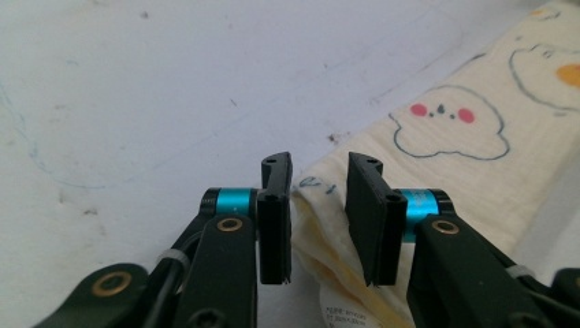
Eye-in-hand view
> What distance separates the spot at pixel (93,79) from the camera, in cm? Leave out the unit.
16.3
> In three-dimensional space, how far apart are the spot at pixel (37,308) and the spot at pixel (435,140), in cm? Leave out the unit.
16.3
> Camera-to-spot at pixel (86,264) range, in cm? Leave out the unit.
11.1
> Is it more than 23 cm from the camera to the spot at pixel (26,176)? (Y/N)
N
